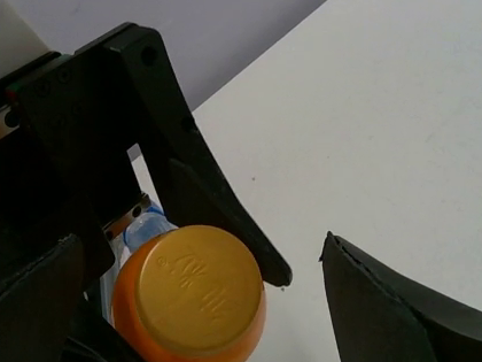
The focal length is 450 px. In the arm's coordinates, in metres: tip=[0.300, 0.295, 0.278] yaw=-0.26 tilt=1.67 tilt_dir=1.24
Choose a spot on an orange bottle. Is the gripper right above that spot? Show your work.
Orange bottle: pixel (189, 292)
Going straight down, the gripper lands at: (202, 245)
Error right in the image: about -0.002 m
Error up in the image: about -0.019 m
Image right, in the arm's axes = (cos(yaw), sin(yaw)) = (cos(-0.26), sin(-0.26)) = (0.966, -0.257)
Image up, in the arm's axes = (-sin(yaw), cos(yaw)) = (0.257, 0.966)
Move = error right * image right + error up * image up = -0.002 * (0.966, -0.257) + (-0.019) * (0.257, 0.966) = (-0.007, -0.018) m
Goal = tip + move = (0.300, 0.295) + (-0.007, -0.018) = (0.293, 0.277) m
Length of the move = sqrt((-0.007)^2 + (-0.018)^2) = 0.019 m
Lined up (within 0.02 m)? 0.019 < 0.02, so yes
